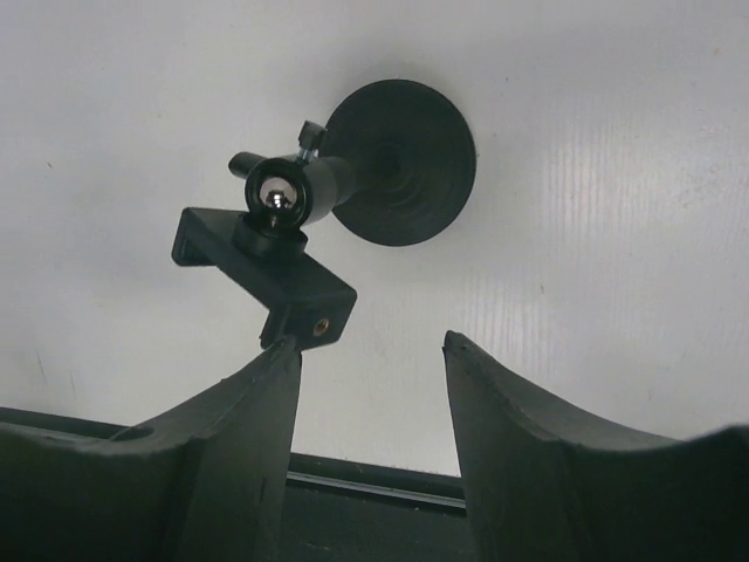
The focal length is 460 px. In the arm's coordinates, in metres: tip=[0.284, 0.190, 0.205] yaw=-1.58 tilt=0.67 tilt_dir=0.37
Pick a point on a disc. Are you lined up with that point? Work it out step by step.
Disc: at (406, 141)
Where the gripper would land, going straight down: (451, 244)
Gap right in the picture ≈ -0.030 m
Gap up in the picture ≈ 0.070 m
Picture right, in the arm's axes = (cos(yaw), sin(yaw)) = (cos(-1.58), sin(-1.58)) = (-0.009, -1.000)
Picture up, in the arm's axes = (-sin(yaw), cos(yaw)) = (1.000, -0.009)
Move = gap right × picture right + gap up × picture up = -0.030 × (-0.009, -1.000) + 0.070 × (1.000, -0.009) = (0.070, 0.029) m
Goal = tip + move = (0.284, 0.190) + (0.070, 0.029) = (0.354, 0.219) m
Length of the move = √(0.070² + 0.029²) = 0.076 m
Lined up (within 0.02 m)? 0.076 ≥ 0.02, so no
